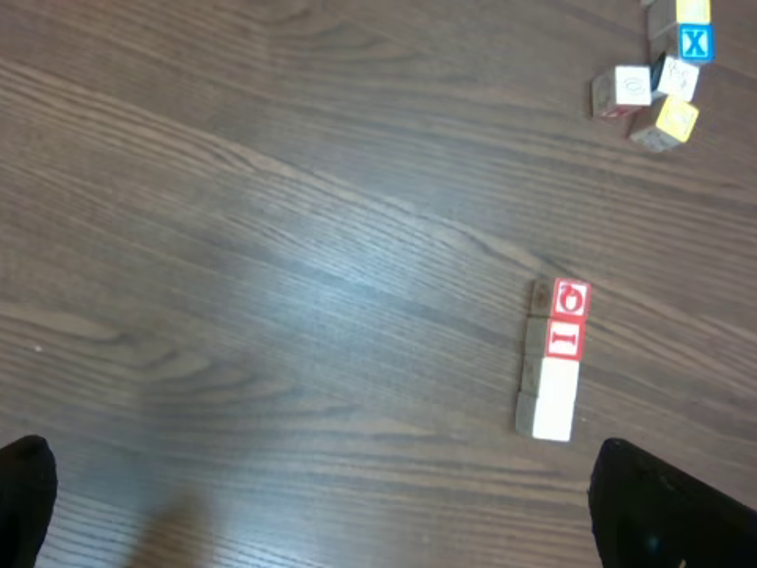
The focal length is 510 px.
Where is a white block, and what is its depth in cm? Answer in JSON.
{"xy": [620, 87], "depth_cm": 40.0}
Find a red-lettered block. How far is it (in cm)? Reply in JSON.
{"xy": [560, 297], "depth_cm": 38.8}
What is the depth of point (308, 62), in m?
0.399
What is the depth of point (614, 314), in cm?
42.6
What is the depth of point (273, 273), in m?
0.391
